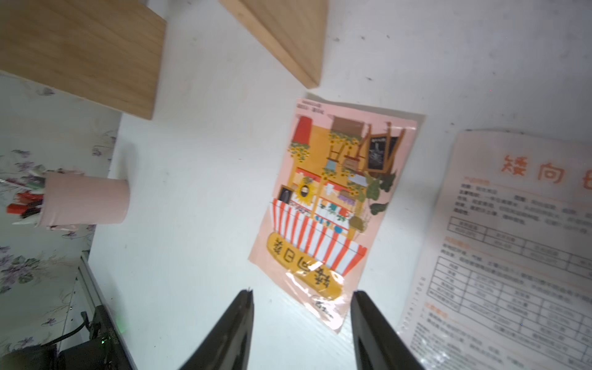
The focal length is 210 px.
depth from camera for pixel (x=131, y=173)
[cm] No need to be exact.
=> roughly 45 centimeters
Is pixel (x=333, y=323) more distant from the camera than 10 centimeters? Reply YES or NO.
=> YES
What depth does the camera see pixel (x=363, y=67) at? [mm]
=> roughly 186 millimeters
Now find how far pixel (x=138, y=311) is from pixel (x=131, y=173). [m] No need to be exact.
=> roughly 0.26 meters
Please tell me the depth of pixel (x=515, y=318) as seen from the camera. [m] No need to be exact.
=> roughly 0.12 meters
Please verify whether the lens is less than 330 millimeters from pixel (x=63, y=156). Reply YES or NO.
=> NO
